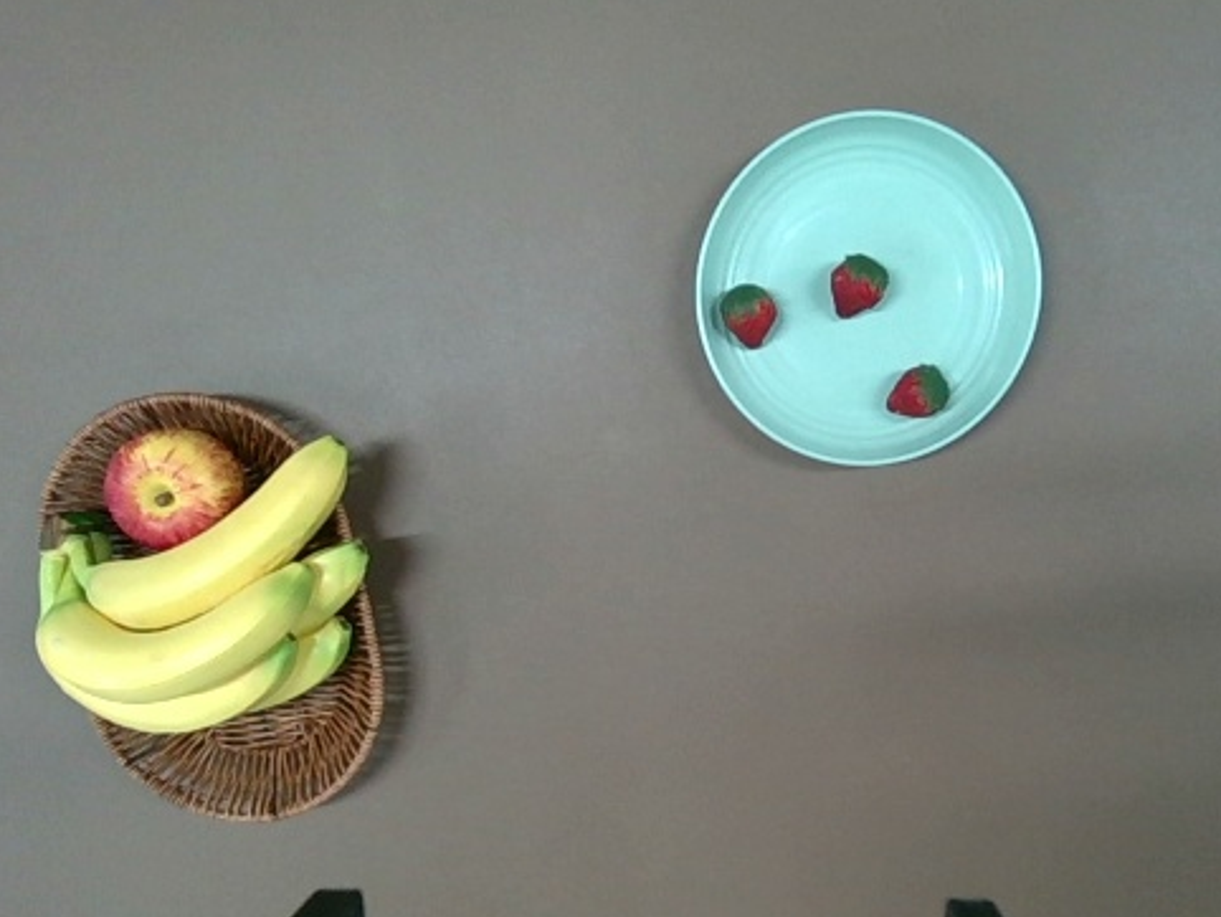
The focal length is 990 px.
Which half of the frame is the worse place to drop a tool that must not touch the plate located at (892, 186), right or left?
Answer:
right
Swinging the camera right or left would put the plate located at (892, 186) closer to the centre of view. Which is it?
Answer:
right
